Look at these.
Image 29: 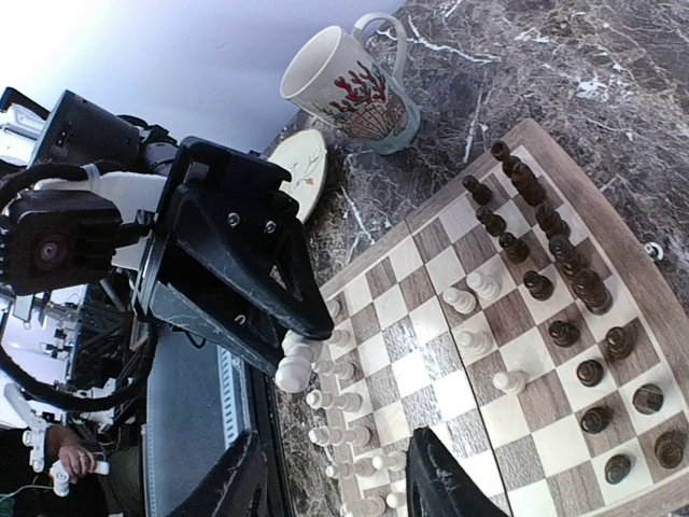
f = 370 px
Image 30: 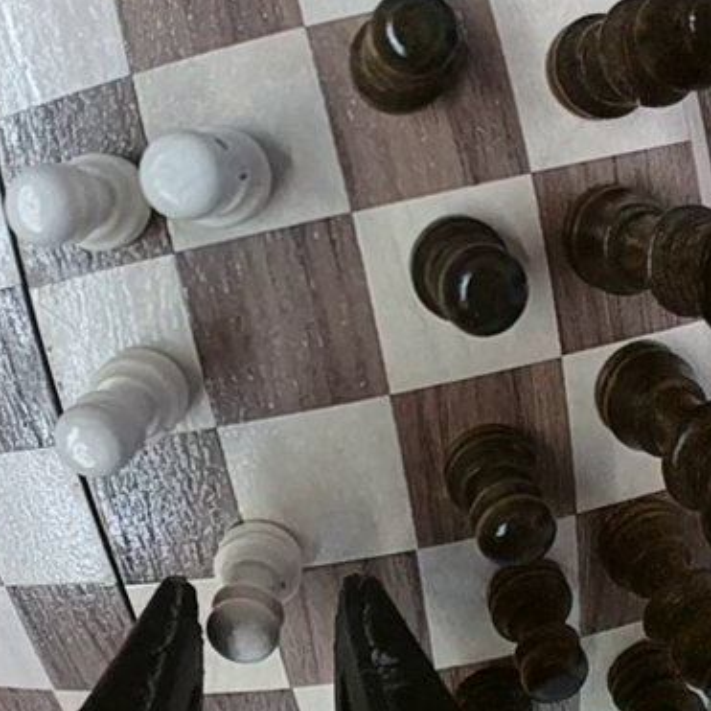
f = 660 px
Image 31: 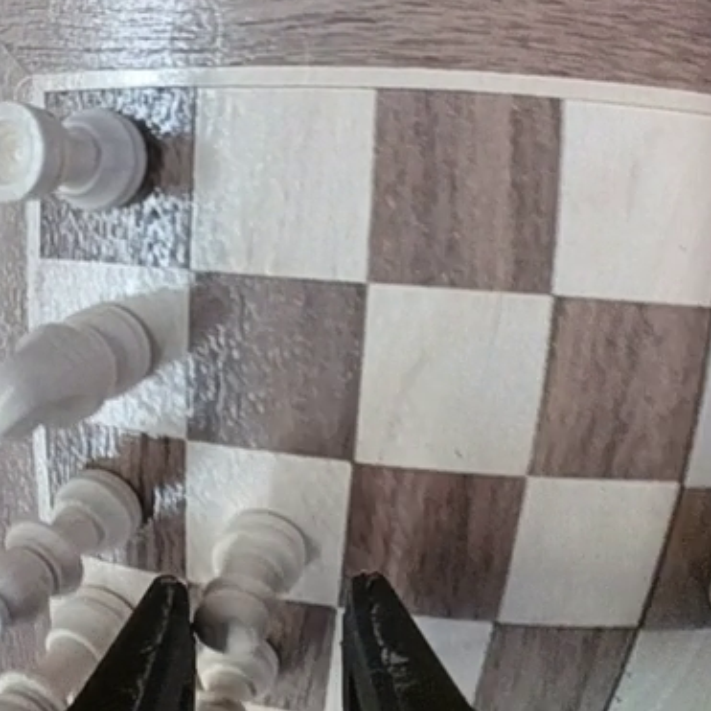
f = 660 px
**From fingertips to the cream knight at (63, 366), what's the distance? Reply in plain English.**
Distance is 4.8 cm.

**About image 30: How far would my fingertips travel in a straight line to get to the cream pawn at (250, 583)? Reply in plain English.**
About 0.6 cm straight-line.

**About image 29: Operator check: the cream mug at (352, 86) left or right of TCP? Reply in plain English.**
I'm going with right.

